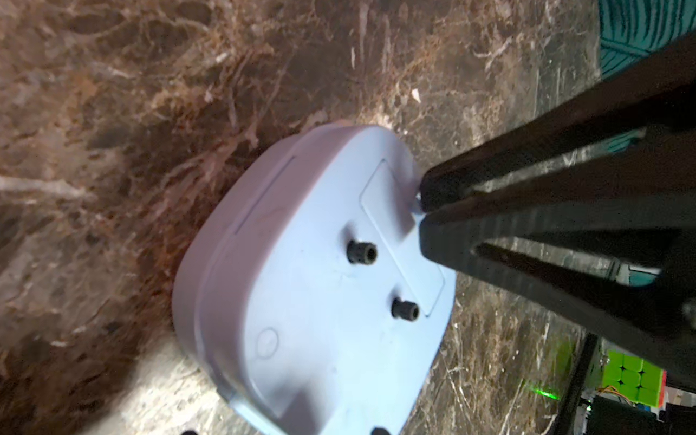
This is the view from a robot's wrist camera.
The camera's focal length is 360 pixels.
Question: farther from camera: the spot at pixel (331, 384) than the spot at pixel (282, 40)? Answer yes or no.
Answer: no

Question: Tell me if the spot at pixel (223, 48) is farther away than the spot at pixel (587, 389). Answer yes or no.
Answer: no

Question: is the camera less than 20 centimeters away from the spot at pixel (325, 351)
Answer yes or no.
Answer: yes

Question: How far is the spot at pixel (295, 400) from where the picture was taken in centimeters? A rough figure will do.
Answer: 9 centimeters

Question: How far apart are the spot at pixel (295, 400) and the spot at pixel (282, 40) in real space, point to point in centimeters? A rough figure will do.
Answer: 11 centimeters

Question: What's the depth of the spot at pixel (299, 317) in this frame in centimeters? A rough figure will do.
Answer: 9 centimeters

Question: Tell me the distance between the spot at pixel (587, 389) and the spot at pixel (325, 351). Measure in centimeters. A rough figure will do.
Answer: 49 centimeters

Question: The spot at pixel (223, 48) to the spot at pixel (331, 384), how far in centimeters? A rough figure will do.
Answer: 10 centimeters

